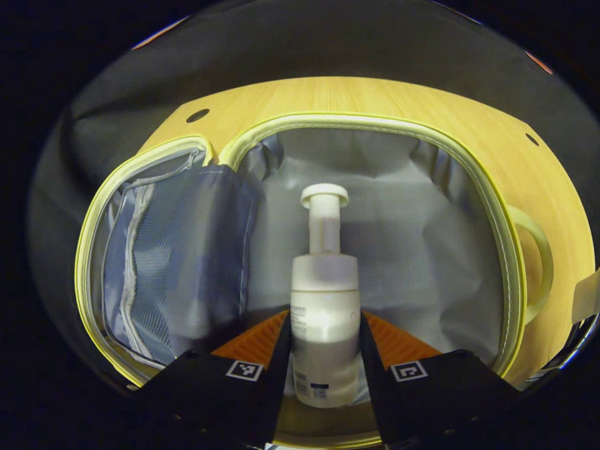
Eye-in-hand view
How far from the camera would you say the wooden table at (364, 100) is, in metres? The wooden table at (364, 100) lies at roughly 0.290 metres from the camera.
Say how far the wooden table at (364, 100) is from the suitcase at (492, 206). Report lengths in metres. The distance from the wooden table at (364, 100) to the suitcase at (492, 206) is 0.313 metres.
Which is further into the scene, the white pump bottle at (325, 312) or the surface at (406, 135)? Of the white pump bottle at (325, 312) and the surface at (406, 135), the more remote from the camera is the surface at (406, 135).
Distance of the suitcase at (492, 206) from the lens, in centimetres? The suitcase at (492, 206) is at a depth of 10.1 centimetres.
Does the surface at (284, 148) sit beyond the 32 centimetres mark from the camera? No.
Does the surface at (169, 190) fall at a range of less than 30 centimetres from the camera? Yes.
